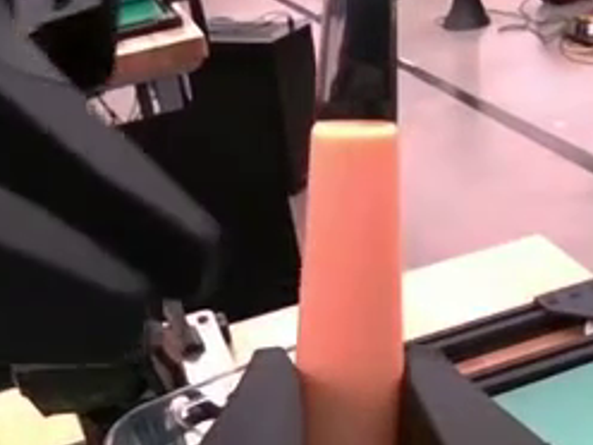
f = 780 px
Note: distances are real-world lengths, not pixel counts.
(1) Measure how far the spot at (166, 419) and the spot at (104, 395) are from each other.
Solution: That's roughly 4.5 centimetres.
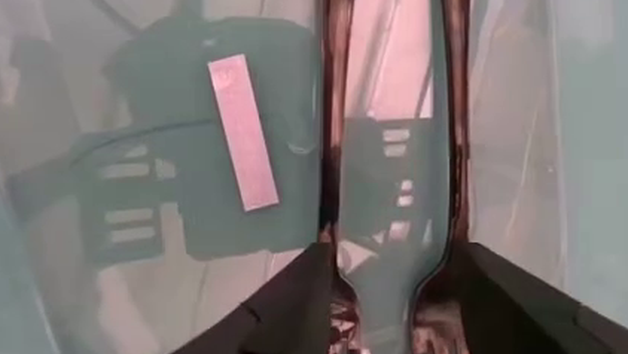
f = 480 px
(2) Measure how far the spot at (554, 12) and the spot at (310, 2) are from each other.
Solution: That's roughly 6.9 centimetres.
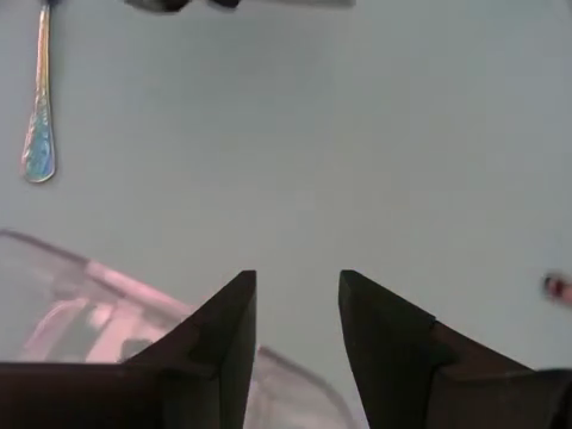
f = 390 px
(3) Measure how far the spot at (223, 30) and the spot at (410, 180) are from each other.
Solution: That's roughly 18.1 centimetres.
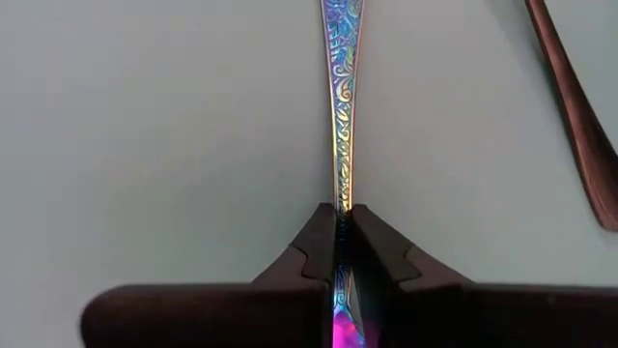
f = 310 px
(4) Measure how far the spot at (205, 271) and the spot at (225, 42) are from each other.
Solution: That's roughly 7.4 centimetres.
